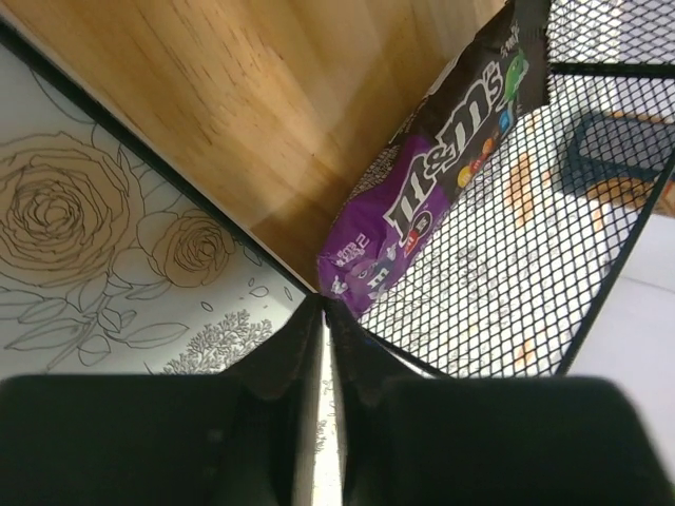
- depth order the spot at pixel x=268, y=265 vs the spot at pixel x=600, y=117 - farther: the spot at pixel x=600, y=117
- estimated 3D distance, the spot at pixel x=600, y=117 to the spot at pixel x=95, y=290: 373 mm
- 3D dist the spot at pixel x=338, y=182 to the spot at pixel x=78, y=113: 89 mm
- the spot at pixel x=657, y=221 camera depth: 552 mm
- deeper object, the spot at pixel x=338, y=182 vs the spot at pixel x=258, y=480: the spot at pixel x=338, y=182
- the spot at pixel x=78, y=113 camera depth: 98 mm
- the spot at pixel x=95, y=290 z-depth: 115 mm
